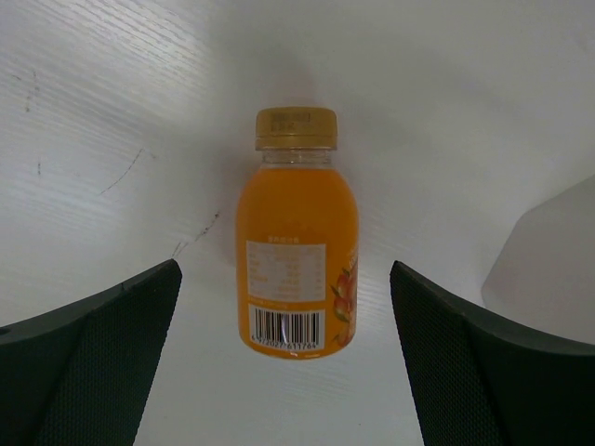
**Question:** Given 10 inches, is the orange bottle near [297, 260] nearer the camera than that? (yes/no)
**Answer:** yes

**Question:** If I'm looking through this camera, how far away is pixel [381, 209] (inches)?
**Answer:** The depth is 9 inches.

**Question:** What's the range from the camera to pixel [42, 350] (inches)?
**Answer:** Pixel [42, 350] sits about 3 inches away.

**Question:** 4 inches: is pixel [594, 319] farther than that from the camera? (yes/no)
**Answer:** yes

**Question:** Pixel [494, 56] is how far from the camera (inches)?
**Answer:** Approximately 8 inches.

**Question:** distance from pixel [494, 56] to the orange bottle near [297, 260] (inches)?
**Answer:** Estimated: 6 inches.

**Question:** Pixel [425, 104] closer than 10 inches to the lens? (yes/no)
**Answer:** yes

